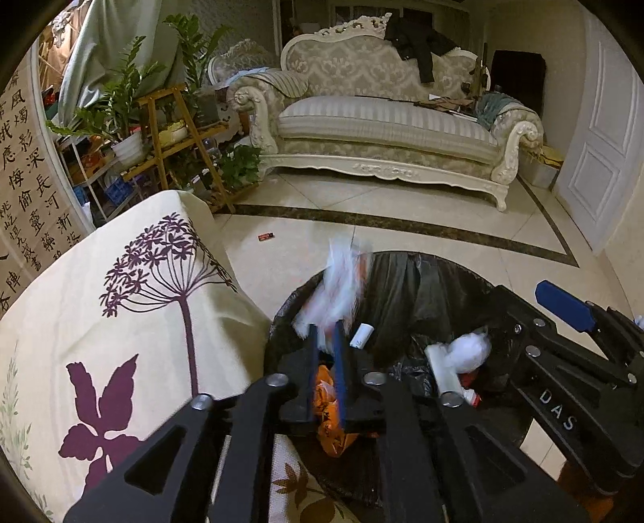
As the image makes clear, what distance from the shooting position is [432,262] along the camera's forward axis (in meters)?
0.279

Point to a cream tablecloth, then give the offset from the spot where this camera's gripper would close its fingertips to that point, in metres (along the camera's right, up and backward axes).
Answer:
(121,322), offset (-0.156, -0.005, -0.008)

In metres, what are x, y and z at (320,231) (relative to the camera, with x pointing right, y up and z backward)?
(-0.023, 0.185, -1.165)

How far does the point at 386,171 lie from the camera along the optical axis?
4.323 feet

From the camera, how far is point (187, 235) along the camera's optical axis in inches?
7.85

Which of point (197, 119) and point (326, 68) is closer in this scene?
point (197, 119)

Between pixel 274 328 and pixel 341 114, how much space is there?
1.258 metres

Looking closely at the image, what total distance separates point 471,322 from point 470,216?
1.235m

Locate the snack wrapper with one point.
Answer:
[340,281]

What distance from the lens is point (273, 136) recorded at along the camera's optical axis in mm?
1285

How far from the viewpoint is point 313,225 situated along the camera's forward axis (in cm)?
119.1

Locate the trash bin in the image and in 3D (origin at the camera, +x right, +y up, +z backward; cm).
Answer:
[407, 277], at (9.8, -0.8, -28.5)

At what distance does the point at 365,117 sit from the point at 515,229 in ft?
3.635

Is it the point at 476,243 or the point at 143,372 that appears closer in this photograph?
the point at 143,372

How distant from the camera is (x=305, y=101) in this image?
1210 mm

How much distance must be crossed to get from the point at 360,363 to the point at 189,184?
4.443 ft

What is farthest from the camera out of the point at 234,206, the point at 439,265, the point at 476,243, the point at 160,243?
the point at 234,206

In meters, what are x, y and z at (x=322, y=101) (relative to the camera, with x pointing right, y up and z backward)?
(-0.016, 0.969, -1.177)

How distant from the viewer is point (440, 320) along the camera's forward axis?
0.899 feet

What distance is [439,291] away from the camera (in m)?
0.277
